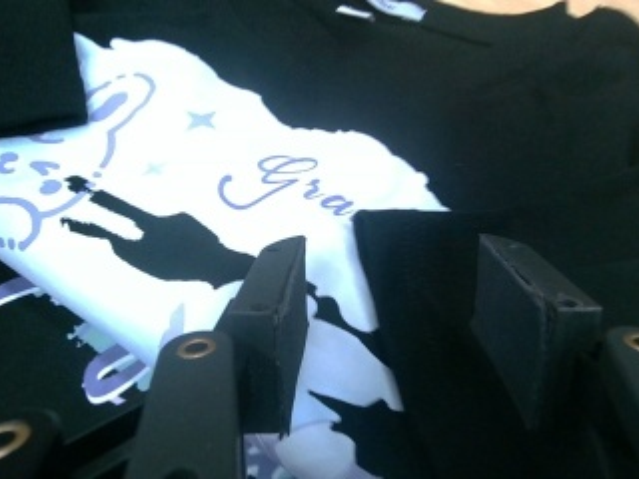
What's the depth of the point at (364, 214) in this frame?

10.8 centimeters.

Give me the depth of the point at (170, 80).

Its depth is about 15.2 centimeters.

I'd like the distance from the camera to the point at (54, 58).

Depth: 14.5 centimeters.

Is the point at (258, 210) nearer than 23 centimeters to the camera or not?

yes

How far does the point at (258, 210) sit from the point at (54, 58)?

Roughly 8.7 centimeters in a straight line.

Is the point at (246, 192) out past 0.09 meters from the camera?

yes

